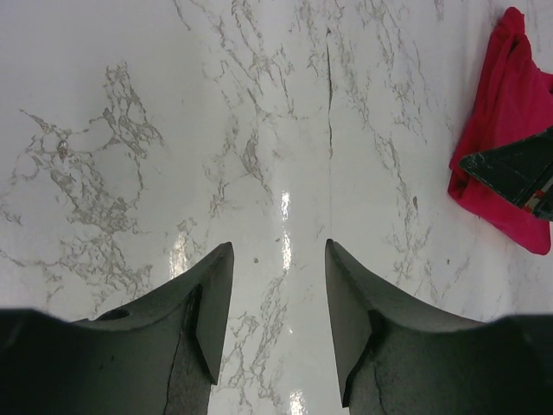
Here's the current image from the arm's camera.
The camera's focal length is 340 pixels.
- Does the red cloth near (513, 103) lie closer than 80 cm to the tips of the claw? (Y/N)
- Y
